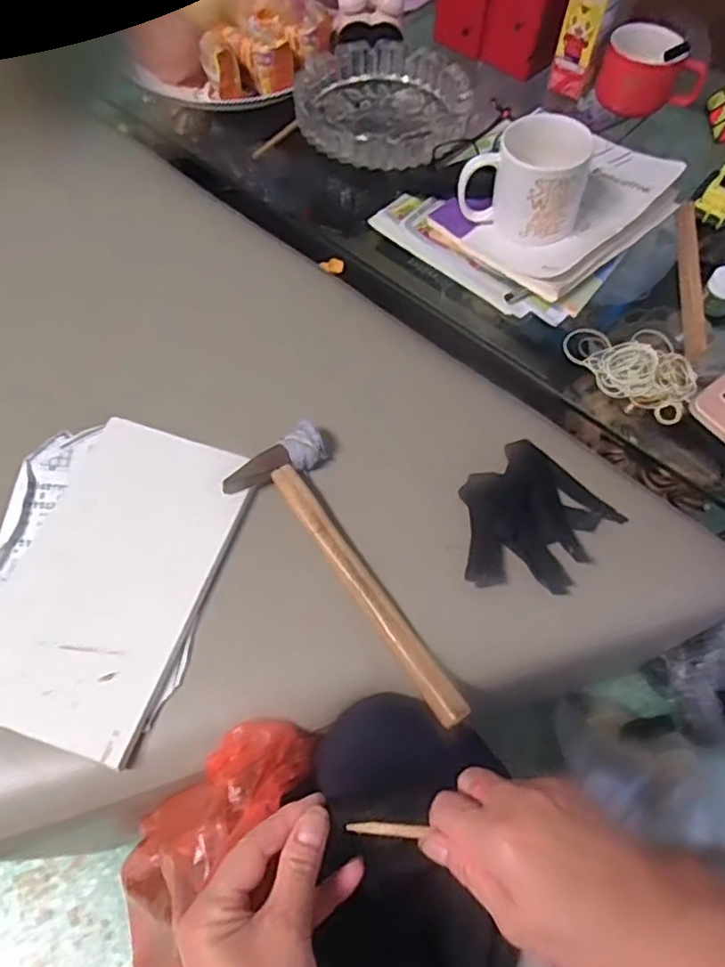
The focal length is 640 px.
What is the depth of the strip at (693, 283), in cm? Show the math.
Edges: (685, 203), (697, 362)
Real span ~ 18.2 cm
Span in the image = sqrt((697 - 685)**2 + (362 - 203)**2) = 159 px
Depth = focal length * real span / span in the image = 640 * 18.2 / 159 = 73.3 cm
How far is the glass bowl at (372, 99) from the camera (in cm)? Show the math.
Edges: (294, 106), (473, 106)
Real span ~ 23.2 cm
Span in the image = 473 - 294 = 179 px
Depth = focal length * real span / span in the image = 640 * 23.2 / 179 = 82.9 cm
